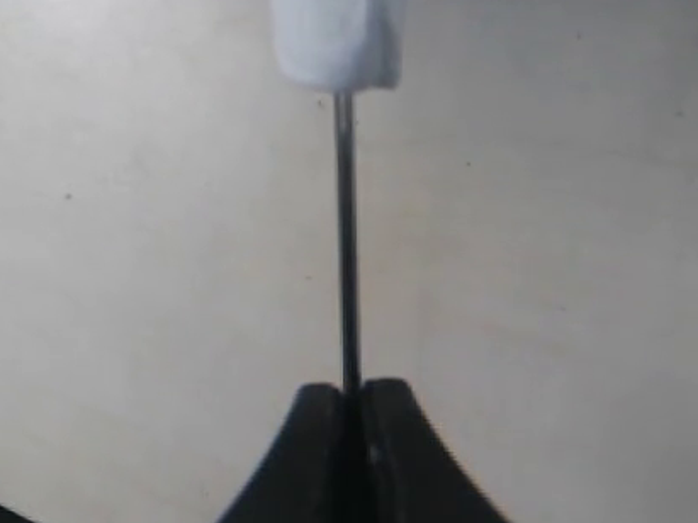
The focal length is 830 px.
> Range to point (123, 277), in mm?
218 millimeters
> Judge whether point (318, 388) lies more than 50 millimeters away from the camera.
Yes
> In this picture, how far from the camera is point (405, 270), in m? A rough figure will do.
0.18 meters
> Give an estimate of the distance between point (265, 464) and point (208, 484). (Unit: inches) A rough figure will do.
5 inches
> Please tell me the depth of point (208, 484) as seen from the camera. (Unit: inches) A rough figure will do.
9 inches
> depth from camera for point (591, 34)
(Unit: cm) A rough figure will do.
15 centimeters
